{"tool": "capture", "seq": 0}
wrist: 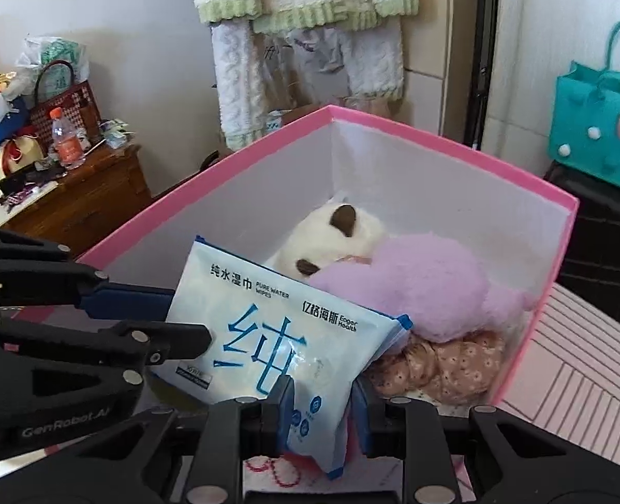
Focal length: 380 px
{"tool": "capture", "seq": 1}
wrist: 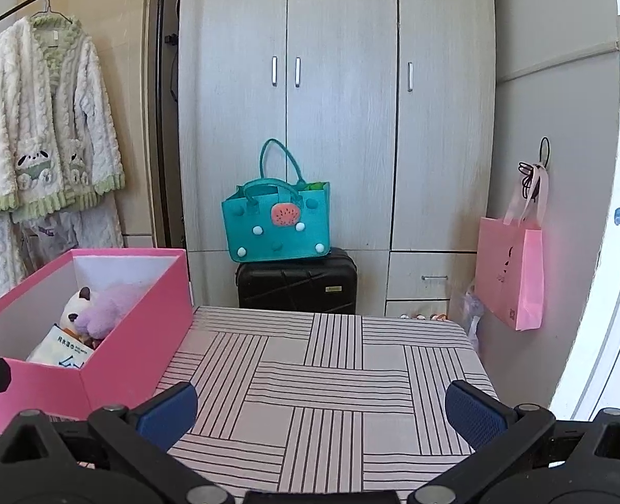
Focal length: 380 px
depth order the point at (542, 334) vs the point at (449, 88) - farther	point at (449, 88)
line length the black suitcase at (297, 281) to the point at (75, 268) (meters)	0.669
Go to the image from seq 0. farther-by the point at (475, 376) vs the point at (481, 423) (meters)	0.110
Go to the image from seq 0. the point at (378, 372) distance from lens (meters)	0.199
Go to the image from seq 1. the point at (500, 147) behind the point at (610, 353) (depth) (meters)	0.512
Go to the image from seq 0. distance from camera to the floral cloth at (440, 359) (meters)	0.194
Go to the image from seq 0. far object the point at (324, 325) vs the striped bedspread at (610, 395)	striped bedspread at (610, 395)
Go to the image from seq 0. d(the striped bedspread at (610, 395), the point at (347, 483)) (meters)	0.211
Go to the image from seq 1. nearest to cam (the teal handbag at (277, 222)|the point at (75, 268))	point at (75, 268)
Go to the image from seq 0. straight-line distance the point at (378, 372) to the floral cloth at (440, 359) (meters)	0.035
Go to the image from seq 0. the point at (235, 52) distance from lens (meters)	0.795
